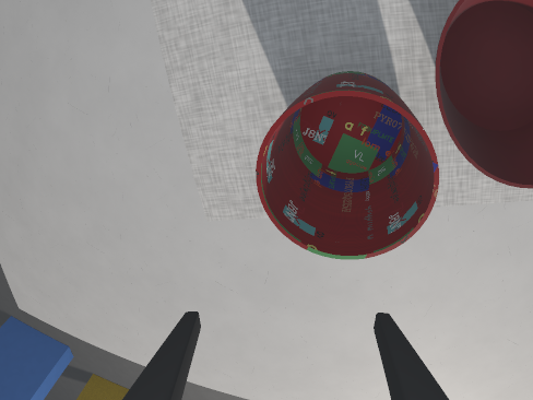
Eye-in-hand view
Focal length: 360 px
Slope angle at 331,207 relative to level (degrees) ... 88
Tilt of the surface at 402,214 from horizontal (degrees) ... 89
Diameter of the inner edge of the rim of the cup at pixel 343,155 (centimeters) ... 8
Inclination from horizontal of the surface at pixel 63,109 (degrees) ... 0
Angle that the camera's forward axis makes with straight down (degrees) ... 31
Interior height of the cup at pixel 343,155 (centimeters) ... 10
